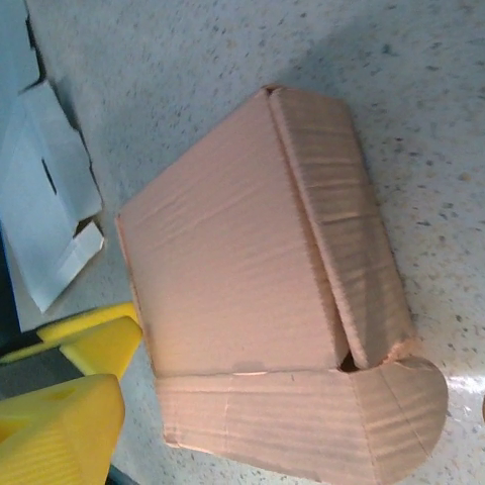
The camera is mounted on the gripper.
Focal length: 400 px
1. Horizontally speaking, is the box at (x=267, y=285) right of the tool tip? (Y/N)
N
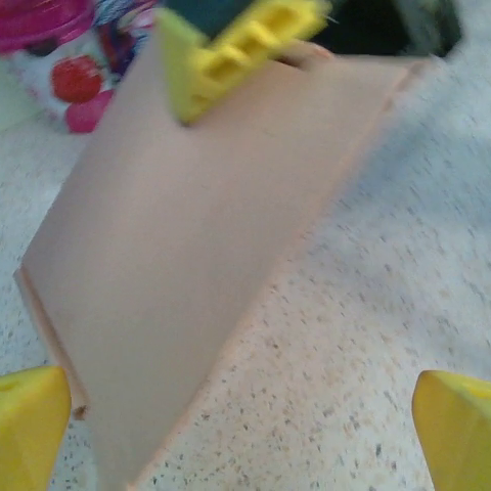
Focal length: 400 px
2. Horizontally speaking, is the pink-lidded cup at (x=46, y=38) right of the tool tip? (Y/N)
N
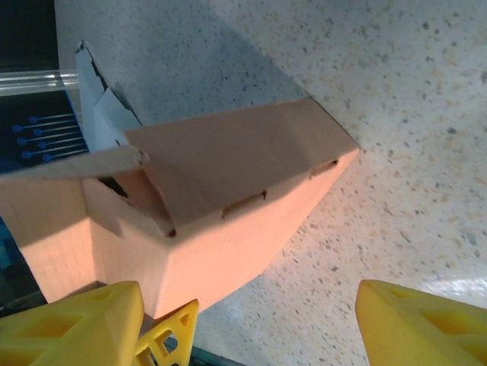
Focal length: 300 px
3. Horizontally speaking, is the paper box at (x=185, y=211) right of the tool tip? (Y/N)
N
